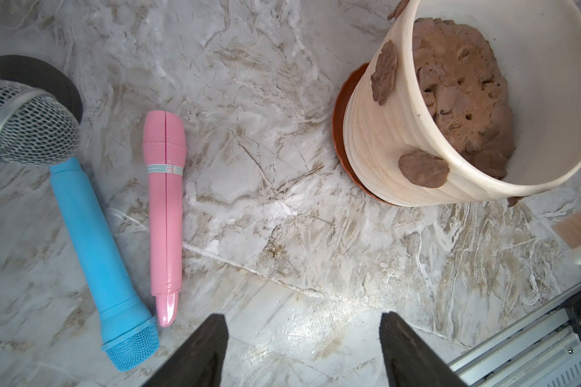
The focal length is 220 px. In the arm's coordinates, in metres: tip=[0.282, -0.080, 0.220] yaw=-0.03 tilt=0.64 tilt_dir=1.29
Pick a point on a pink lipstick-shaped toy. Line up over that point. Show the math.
Pink lipstick-shaped toy: at (163, 131)
Spot straight below the gripper: (277, 264)
Gap right in the picture ≈ -0.135 m
Gap up in the picture ≈ 0.148 m
Picture right, in the arm's axes = (cos(yaw), sin(yaw)) = (cos(-0.03), sin(-0.03)) = (1.000, -0.030)
Picture up, in the arm's axes = (-sin(yaw), cos(yaw)) = (0.030, 1.000)
Move = gap right × picture right + gap up × picture up = -0.135 × (1.000, -0.030) + 0.148 × (0.030, 1.000) = (-0.131, 0.152) m
Goal = tip + move = (0.282, -0.080) + (-0.131, 0.152) = (0.151, 0.072) m
Length of the move = √((-0.131)² + 0.152²) = 0.201 m
Lined up already (within 0.02 m)? 0.201 ≥ 0.02, so no
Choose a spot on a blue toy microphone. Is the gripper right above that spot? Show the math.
Blue toy microphone: at (129, 332)
Spot straight below the gripper: (277, 264)
Gap right in the picture ≈ -0.154 m
Gap up in the picture ≈ -0.057 m
Picture right, in the arm's axes = (cos(yaw), sin(yaw)) = (cos(-0.03), sin(-0.03)) = (1.000, -0.030)
Picture up, in the arm's axes = (-sin(yaw), cos(yaw)) = (0.030, 1.000)
Move = gap right × picture right + gap up × picture up = -0.154 × (1.000, -0.030) + (-0.057) × (0.030, 1.000) = (-0.156, -0.052) m
Goal = tip + move = (0.282, -0.080) + (-0.156, -0.052) = (0.126, -0.132) m
Length of the move = √((-0.156)² + (-0.052)²) = 0.164 m
Lined up (within 0.02 m)? 0.164 ≥ 0.02, so no
